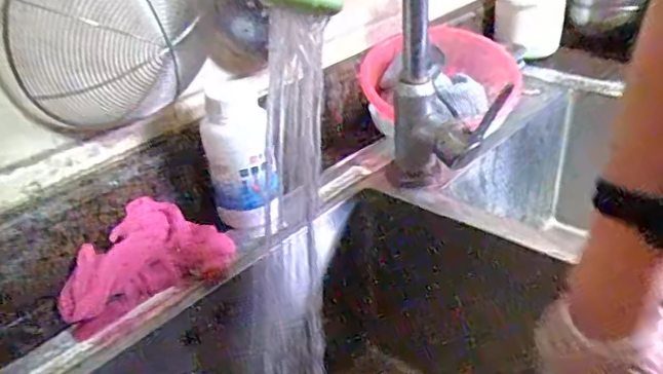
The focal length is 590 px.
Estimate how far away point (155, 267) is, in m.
0.455
